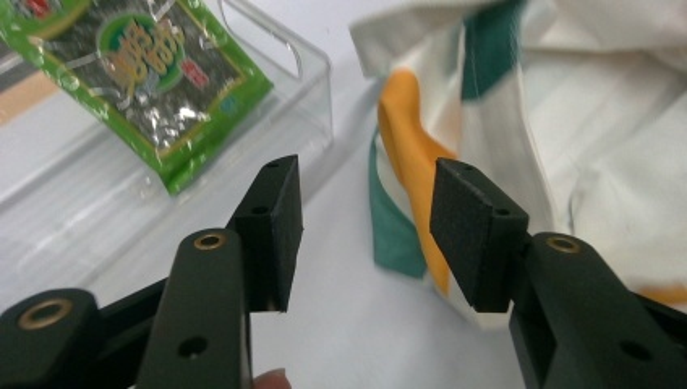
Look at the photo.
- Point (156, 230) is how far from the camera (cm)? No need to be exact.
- It's 25 centimeters away.
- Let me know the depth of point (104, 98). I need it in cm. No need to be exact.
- Depth: 22 centimeters.
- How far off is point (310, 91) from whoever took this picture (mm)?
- Its depth is about 299 millimeters.
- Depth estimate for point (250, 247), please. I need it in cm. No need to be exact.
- Close to 8 centimeters.
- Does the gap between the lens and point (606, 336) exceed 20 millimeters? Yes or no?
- yes
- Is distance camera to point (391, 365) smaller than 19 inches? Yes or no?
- yes
